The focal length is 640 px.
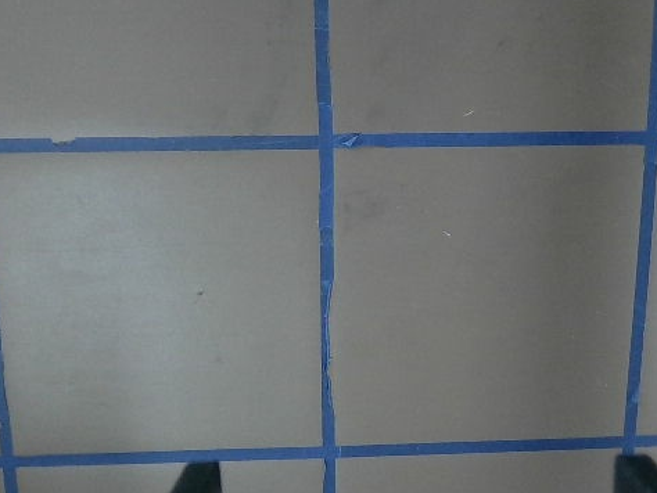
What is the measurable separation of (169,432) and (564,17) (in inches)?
16.47

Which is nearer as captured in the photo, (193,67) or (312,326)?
(193,67)

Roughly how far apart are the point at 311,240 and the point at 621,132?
0.237m

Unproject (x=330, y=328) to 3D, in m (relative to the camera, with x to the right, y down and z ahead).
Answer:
(0.002, 0.061, 0.481)

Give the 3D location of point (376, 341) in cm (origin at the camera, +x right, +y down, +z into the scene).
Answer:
(3.6, 7.1, 48.3)

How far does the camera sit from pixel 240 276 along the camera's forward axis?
1.553 ft

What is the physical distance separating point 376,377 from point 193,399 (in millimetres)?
139

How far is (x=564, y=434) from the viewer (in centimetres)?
49.7

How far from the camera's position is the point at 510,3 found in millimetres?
436

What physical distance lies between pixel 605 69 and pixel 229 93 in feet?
0.867

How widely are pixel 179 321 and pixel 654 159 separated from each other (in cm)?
36.7

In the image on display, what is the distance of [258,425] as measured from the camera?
1.627 ft

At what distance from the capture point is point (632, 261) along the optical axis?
47.0 cm

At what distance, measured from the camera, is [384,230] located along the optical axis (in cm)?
46.6

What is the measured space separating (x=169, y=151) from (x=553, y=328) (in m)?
0.311

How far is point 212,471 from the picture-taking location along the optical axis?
0.143 m

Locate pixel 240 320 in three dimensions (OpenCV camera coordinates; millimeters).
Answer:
(-65, 55, 480)

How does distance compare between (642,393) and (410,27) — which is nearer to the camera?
(410,27)

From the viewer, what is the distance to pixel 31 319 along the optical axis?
48.0 cm

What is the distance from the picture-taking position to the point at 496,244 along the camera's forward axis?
46.8 cm

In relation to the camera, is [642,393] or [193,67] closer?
[193,67]
